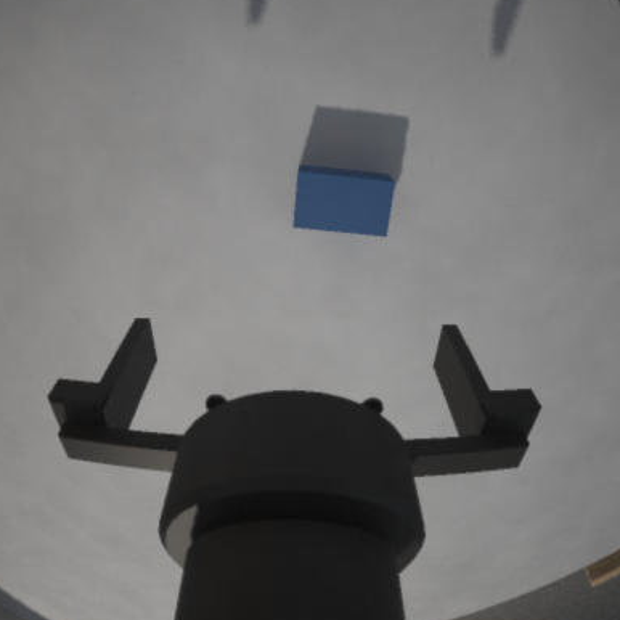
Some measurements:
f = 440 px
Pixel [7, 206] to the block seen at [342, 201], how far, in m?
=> 0.186m.
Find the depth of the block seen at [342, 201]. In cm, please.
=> 18.5cm.
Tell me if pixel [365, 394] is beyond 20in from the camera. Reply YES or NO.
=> NO.
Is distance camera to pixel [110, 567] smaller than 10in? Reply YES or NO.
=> NO.
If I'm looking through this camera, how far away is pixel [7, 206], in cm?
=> 20.4cm.
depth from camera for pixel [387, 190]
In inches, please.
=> 7.2in.
